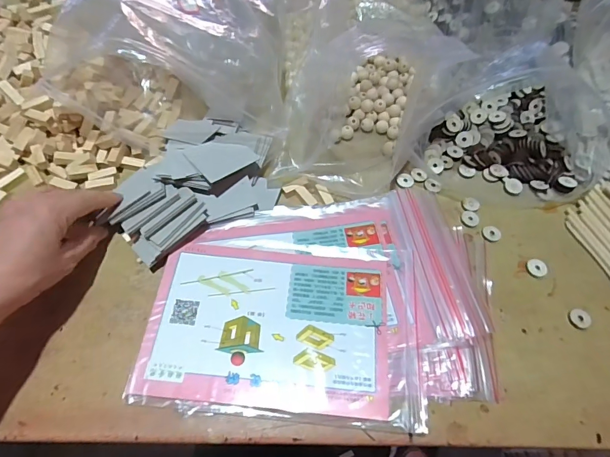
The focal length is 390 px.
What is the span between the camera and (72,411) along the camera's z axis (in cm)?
31.4

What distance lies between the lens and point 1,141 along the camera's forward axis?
0.431 metres

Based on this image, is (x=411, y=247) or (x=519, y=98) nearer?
(x=411, y=247)

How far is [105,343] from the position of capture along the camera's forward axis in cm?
34.3

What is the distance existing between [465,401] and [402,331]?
7.4 centimetres

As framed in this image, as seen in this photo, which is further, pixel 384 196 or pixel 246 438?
pixel 384 196

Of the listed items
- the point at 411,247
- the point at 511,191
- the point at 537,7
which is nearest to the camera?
the point at 411,247

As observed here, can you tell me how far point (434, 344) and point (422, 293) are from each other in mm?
45

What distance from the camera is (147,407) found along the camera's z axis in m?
0.314

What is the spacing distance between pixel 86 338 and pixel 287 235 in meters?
0.205

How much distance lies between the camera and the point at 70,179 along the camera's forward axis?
0.421m

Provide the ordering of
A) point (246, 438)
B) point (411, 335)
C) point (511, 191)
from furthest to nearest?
1. point (511, 191)
2. point (411, 335)
3. point (246, 438)

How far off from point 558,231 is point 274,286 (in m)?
0.311

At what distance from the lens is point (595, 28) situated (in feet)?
1.668

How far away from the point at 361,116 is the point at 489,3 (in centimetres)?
24.6

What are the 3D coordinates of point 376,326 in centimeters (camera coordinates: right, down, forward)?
(6.5, 8.9, 35.0)

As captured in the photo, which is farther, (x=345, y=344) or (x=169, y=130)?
(x=169, y=130)

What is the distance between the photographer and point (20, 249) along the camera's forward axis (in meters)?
0.299

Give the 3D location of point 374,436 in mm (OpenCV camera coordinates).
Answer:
(55, 166, 310)

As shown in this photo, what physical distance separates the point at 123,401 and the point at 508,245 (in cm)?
39.5

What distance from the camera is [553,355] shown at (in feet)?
1.150

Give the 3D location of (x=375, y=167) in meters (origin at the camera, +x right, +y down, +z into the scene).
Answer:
(0.083, -0.072, 0.456)

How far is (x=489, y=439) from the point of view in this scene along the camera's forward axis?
1.027 ft
